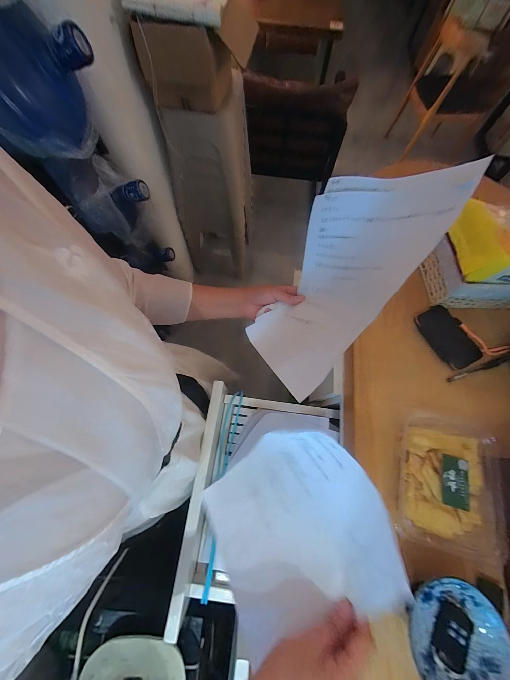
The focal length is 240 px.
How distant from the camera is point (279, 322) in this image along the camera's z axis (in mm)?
408

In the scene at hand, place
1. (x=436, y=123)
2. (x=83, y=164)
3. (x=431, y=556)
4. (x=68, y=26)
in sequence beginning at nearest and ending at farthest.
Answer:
(x=431, y=556), (x=68, y=26), (x=83, y=164), (x=436, y=123)

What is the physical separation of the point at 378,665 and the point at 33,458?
500 millimetres

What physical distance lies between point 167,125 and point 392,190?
3.090 ft

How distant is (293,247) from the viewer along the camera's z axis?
1752 mm

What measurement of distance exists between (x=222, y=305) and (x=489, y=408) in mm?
516

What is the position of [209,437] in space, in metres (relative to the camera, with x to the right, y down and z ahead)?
(-0.087, 0.184, 0.451)

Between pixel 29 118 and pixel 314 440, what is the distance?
2.621ft

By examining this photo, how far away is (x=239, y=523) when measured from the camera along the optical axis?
1.162ft

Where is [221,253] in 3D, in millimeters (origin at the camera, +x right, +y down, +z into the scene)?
(-233, -599, 1620)

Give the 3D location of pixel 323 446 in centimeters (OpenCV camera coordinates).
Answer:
(8.6, 13.4, 30.1)

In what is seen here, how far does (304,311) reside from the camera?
388 millimetres

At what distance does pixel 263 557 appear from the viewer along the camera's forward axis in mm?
320

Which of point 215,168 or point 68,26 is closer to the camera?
point 68,26

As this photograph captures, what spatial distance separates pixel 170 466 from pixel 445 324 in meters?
0.56

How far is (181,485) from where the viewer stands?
381 mm

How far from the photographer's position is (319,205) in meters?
0.34

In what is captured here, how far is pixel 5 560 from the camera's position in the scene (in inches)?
5.17

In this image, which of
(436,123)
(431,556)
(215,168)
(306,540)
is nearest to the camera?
(306,540)

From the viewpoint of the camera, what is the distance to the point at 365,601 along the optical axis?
0.797ft

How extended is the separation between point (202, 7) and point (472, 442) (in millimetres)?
1108

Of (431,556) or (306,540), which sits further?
(431,556)

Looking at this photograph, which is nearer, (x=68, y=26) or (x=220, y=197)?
(x=68, y=26)
